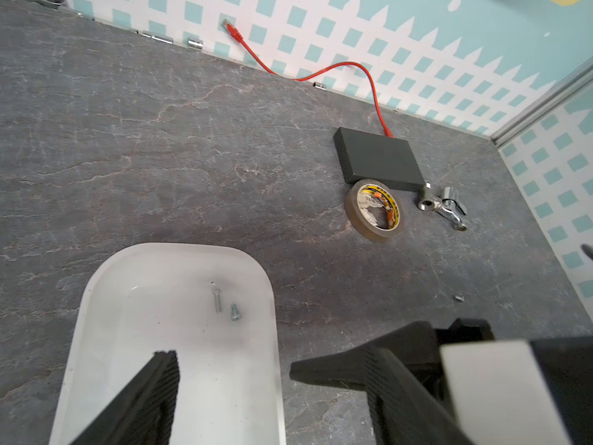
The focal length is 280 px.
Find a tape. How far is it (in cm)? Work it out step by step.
Position in the image: (374, 212)
Edges: (353, 186), (394, 237)
Span in pixels = sqrt((394 - 353)^2 + (237 - 186)^2) = 65 px
Physical span ≈ 9.7 cm
Distance from the camera = focal length * physical span / span in pixels = 280 * 9.7 / 65 = 41.8 cm
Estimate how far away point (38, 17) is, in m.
0.425
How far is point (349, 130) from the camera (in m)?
0.510
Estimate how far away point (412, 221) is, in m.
0.490
